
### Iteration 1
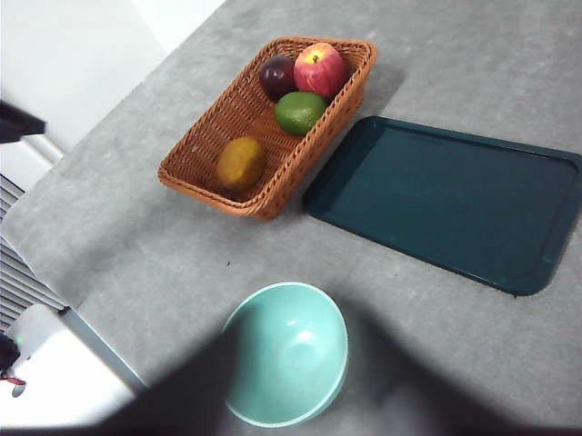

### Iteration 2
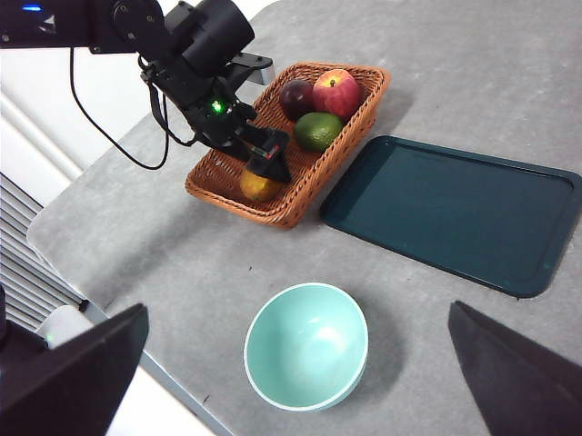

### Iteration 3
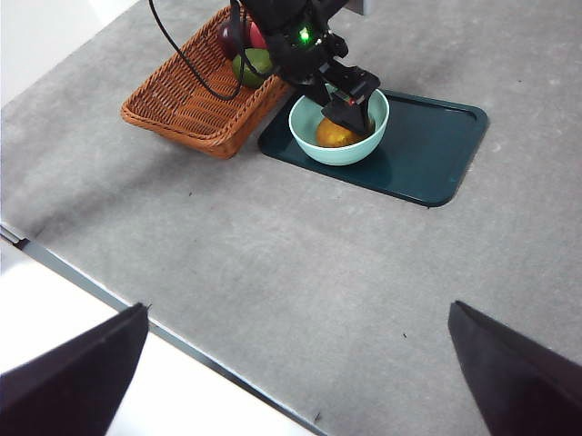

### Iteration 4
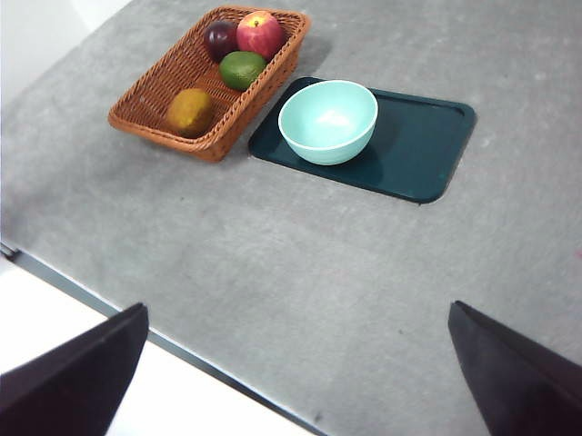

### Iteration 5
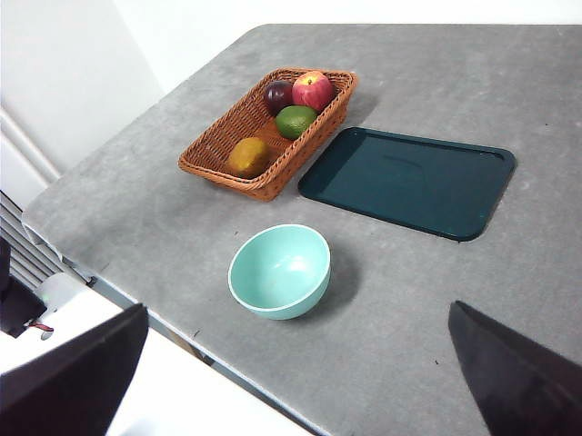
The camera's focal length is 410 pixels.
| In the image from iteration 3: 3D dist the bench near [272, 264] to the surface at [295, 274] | 1.2 inches. |
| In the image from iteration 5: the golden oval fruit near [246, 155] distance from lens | 24.6 inches. |
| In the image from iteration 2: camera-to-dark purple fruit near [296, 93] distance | 23.8 inches. |
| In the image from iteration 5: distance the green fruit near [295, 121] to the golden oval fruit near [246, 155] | 3.8 inches. |
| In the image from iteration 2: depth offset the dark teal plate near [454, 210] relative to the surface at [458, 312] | 13.9 inches. |
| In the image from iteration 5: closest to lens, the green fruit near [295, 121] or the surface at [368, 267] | The surface at [368, 267]. |
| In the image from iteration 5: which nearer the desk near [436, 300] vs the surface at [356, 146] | The desk near [436, 300]. |
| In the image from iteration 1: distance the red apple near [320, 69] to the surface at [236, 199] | 7.7 inches. |
